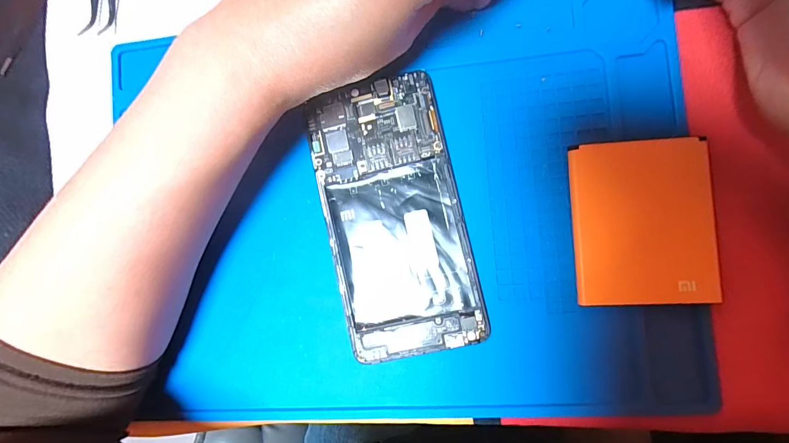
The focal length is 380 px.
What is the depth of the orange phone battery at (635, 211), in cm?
19.1
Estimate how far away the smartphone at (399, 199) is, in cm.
20.7
